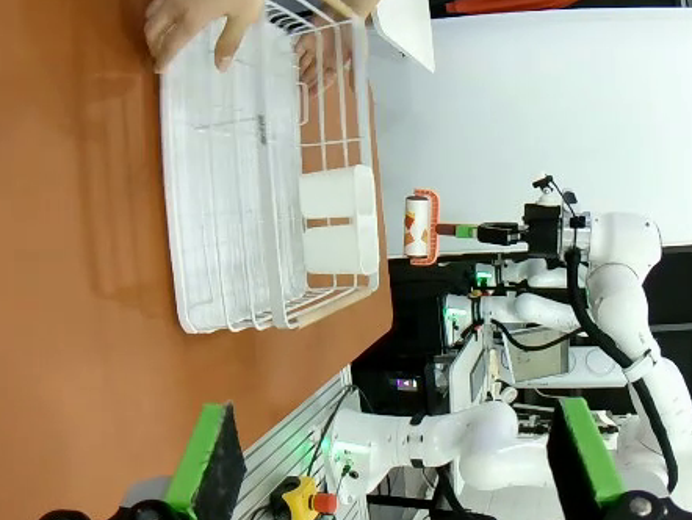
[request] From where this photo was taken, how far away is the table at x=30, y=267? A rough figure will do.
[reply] 0.44 metres
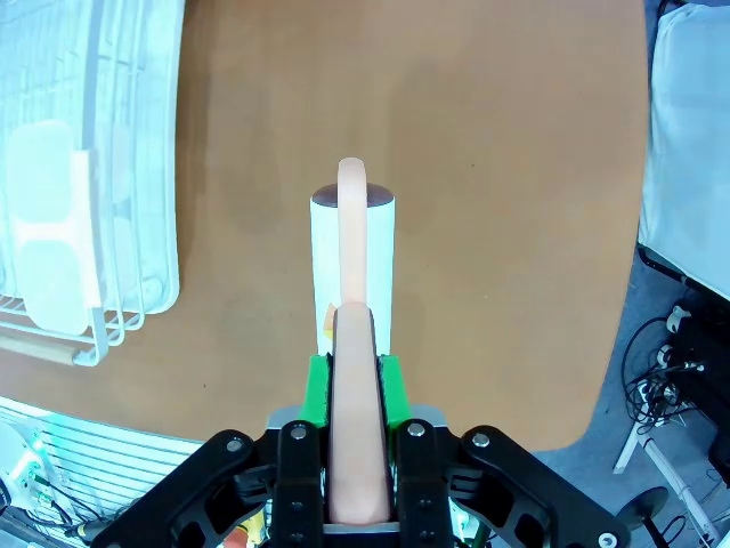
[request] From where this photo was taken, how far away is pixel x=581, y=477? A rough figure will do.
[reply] 1.55 metres
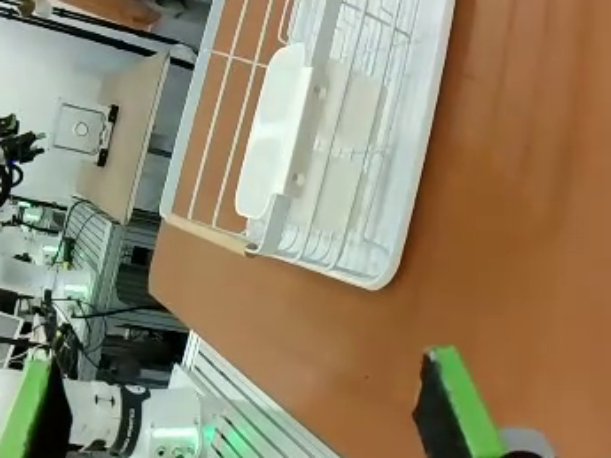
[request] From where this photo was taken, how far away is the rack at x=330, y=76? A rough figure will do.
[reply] 0.55 metres
